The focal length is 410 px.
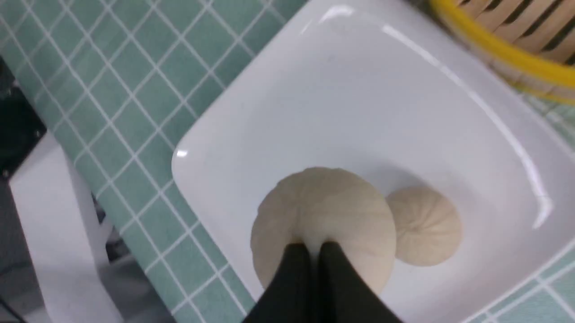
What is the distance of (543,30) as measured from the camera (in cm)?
25.0

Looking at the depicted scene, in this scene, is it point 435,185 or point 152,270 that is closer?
point 435,185

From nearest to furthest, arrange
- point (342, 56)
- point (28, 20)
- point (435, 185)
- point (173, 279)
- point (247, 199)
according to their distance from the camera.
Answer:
point (435, 185), point (342, 56), point (247, 199), point (173, 279), point (28, 20)

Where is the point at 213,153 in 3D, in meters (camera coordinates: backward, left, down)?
(-0.359, 0.073, -0.013)

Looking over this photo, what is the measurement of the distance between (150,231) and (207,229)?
0.263ft

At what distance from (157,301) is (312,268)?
12.97 inches

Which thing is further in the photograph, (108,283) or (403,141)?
(108,283)

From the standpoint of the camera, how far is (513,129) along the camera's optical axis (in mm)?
260

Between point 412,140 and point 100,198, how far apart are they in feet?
1.032

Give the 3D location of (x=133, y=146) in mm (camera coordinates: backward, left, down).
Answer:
(-405, 162, -23)

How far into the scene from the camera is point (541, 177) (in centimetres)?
25.3

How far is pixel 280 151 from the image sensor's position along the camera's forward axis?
13.21 inches

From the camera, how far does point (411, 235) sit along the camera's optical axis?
24.9 centimetres

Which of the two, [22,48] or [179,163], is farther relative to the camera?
[22,48]

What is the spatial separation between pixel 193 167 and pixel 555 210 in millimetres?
273

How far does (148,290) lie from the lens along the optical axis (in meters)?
0.394

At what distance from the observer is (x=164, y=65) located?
1.303 ft

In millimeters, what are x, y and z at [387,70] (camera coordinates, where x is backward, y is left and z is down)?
(-303, -68, -73)

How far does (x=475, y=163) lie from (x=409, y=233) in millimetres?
71

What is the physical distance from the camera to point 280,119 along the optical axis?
13.28 inches

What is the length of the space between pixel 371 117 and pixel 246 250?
151mm

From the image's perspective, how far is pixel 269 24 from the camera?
0.354 meters

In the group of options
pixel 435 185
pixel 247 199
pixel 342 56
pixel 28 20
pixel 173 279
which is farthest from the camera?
pixel 28 20
